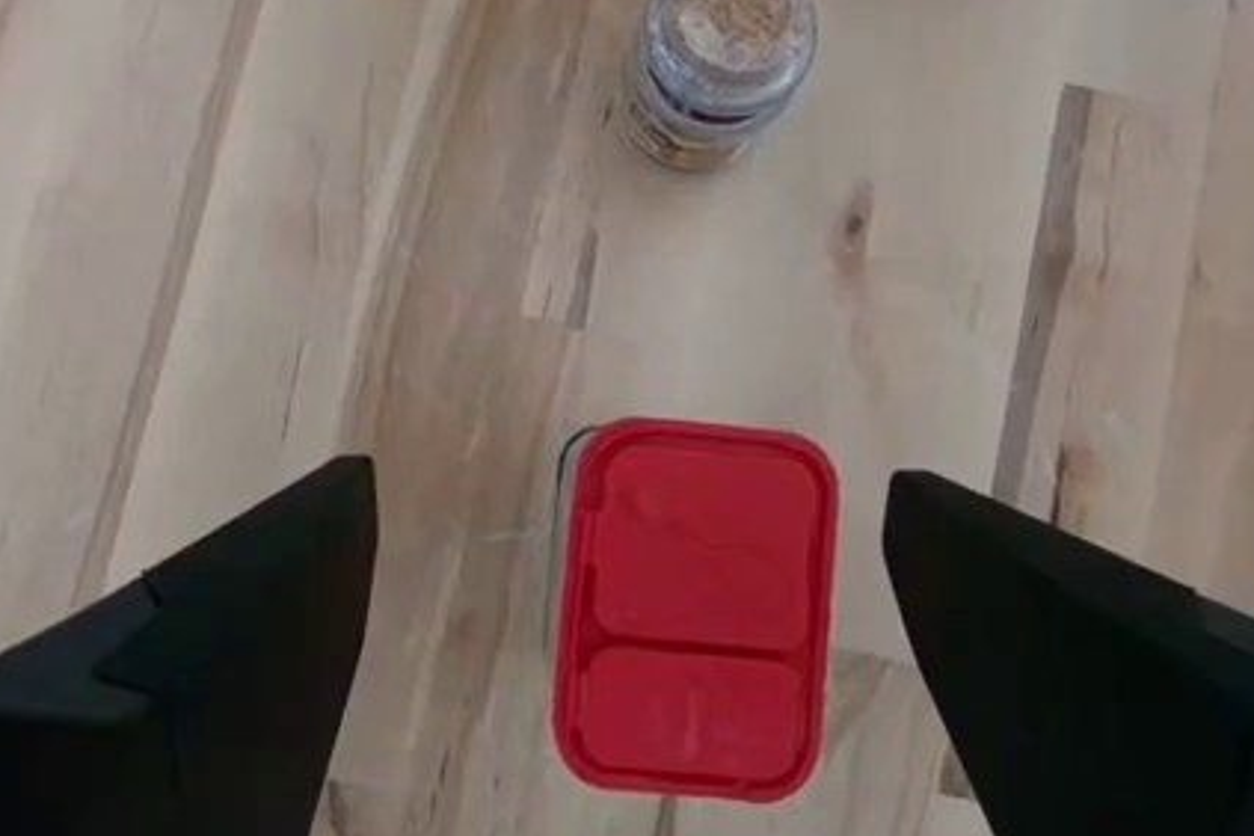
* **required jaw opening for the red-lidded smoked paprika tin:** 48 mm.
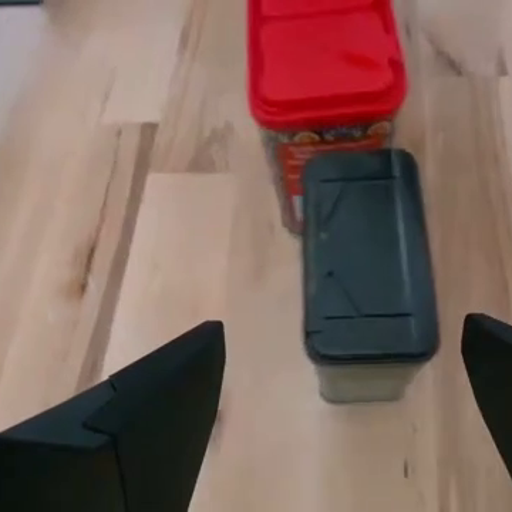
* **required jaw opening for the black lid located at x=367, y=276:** 30 mm.
